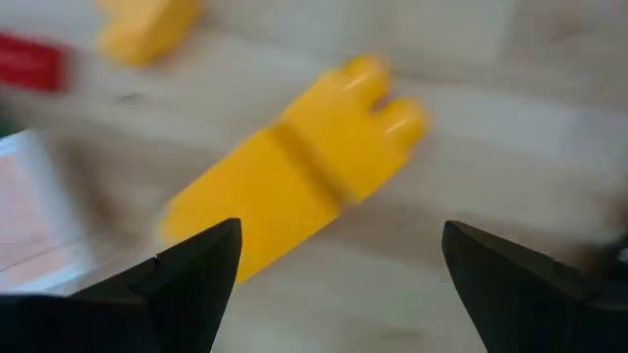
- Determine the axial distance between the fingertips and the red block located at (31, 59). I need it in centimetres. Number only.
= 10.8
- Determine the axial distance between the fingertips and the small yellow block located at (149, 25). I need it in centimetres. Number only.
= 9.1
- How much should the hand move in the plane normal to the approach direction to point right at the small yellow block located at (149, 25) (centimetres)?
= 9.8 to the left and 7.3 up
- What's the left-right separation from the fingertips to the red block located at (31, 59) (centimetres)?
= 18.1 to the left
